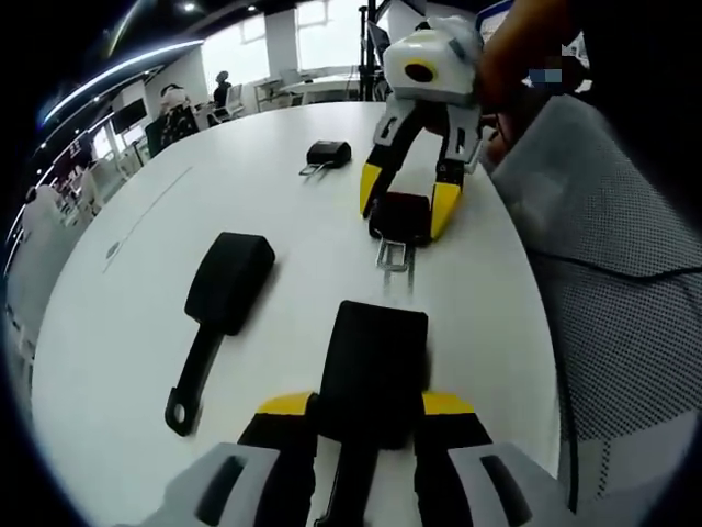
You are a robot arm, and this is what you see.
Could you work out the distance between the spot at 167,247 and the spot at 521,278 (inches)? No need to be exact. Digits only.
14
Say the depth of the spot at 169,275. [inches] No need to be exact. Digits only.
7
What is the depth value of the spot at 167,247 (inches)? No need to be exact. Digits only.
8
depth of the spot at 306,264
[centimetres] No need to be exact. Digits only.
18
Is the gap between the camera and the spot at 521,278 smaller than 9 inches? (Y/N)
Y.
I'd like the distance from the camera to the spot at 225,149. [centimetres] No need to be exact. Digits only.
36
